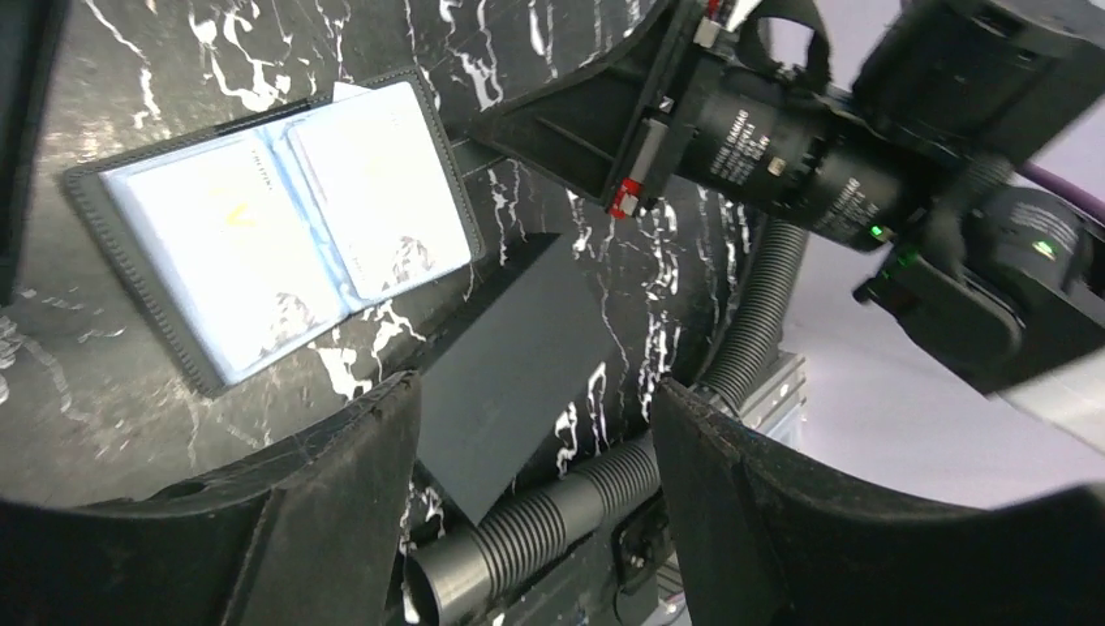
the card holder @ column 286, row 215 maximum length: 159 millimeters
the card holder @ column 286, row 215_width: 100 millimeters
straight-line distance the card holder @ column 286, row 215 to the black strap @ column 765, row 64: 223 millimeters
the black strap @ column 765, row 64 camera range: 240 millimeters
